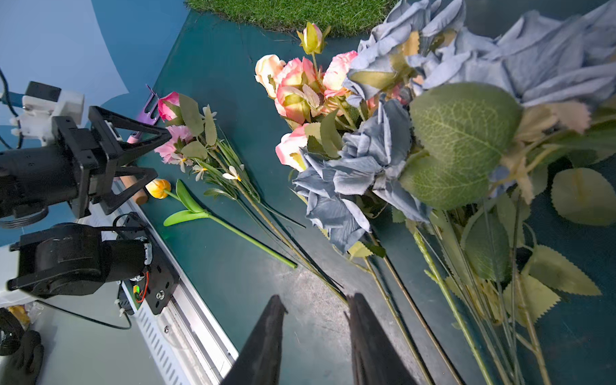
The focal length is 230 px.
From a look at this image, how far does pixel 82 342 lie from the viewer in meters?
0.479

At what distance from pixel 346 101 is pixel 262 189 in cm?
16.8

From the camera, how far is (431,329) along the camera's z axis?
220 millimetres

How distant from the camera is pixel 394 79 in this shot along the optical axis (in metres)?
0.184

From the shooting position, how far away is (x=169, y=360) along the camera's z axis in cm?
36.4

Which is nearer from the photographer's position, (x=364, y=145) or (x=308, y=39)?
(x=364, y=145)

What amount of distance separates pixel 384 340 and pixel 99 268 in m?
0.423

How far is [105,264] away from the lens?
1.155 feet

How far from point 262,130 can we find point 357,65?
0.692 feet

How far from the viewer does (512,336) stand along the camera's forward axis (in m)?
0.184

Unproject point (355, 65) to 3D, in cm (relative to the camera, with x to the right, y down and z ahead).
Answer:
(3.8, -9.4, 17.7)

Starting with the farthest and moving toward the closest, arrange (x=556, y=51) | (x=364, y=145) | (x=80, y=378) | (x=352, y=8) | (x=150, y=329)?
(x=80, y=378), (x=150, y=329), (x=352, y=8), (x=364, y=145), (x=556, y=51)

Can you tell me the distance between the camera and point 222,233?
0.360 metres

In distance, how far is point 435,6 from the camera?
0.533 ft

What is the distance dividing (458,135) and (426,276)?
0.539 ft

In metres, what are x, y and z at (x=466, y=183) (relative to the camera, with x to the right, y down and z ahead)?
(0.087, -0.005, 0.123)

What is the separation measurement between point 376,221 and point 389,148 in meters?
0.119

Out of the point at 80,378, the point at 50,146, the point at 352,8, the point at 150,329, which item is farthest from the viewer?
the point at 80,378

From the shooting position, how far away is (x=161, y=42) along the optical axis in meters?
0.527

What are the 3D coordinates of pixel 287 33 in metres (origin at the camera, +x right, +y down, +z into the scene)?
(-0.032, -0.245, 0.364)

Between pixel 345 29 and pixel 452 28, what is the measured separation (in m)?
0.190

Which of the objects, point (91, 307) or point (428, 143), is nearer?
point (428, 143)

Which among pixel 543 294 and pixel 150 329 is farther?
pixel 150 329
